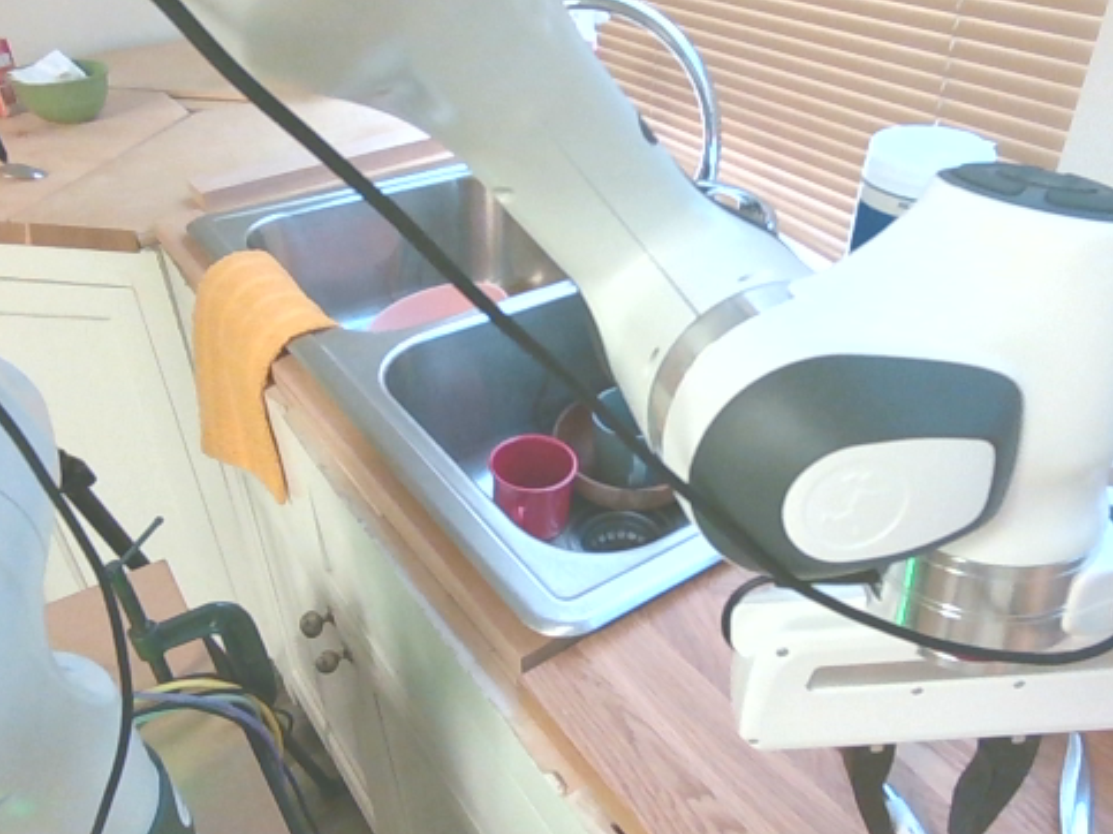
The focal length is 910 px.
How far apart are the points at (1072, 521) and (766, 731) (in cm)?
16.1
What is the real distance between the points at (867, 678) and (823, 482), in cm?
15.7
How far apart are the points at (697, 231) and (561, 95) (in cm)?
8.0
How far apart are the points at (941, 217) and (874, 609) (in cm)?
17.1
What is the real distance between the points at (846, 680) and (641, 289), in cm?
19.2
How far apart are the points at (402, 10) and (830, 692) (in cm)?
32.0
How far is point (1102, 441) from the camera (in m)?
0.30
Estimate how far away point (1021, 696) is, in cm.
39.7
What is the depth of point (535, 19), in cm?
28.4
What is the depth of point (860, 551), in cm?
29.3
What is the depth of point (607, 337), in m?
0.38
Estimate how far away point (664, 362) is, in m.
0.32
